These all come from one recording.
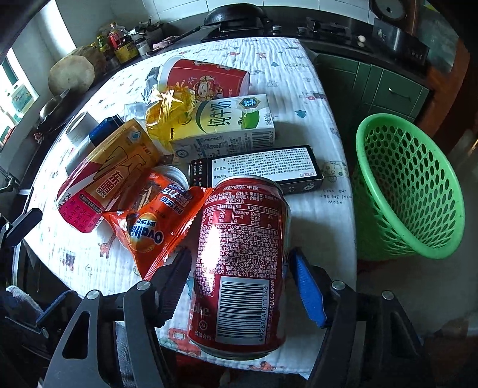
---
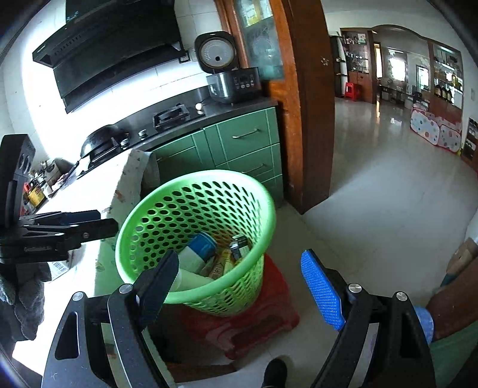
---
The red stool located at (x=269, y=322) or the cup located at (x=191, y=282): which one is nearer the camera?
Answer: the cup
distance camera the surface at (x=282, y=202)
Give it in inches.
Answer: 49.2 inches
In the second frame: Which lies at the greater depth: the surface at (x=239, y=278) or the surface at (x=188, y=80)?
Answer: the surface at (x=188, y=80)
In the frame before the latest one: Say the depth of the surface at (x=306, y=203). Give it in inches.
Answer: 6.5 inches
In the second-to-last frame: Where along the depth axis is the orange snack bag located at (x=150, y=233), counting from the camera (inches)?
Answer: 4.7 inches
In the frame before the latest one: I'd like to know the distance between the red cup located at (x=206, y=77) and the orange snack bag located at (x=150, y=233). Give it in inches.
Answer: 7.9 inches
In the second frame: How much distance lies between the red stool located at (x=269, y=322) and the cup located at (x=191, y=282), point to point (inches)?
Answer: 17.4 inches
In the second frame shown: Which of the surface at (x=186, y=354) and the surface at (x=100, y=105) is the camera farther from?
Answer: the surface at (x=100, y=105)
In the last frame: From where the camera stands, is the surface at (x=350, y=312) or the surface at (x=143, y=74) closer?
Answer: the surface at (x=350, y=312)
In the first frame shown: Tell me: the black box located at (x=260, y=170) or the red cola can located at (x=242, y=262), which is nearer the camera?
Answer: the red cola can
